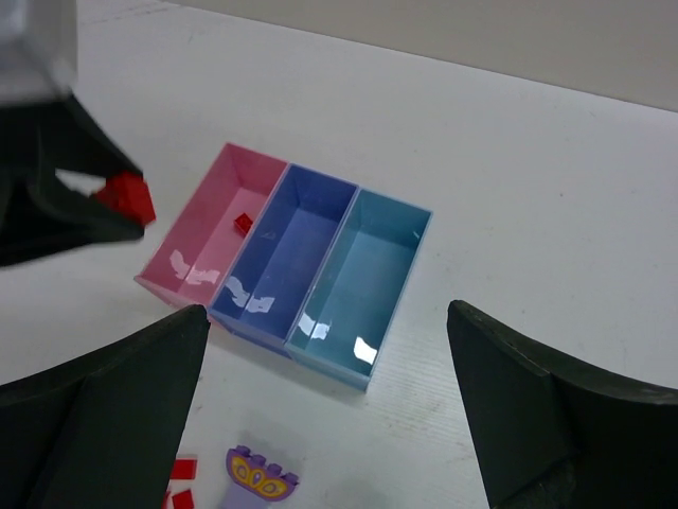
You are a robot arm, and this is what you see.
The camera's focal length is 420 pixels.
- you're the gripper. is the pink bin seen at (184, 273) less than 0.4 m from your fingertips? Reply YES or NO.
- YES
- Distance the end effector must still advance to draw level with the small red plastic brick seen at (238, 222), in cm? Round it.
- Approximately 24 cm
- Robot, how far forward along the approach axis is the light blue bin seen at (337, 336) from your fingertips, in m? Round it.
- Approximately 0.12 m
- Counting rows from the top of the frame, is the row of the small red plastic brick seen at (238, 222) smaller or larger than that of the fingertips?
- Smaller
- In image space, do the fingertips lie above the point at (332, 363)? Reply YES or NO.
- YES
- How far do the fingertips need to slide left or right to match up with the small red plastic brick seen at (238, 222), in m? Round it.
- Left by 0.10 m
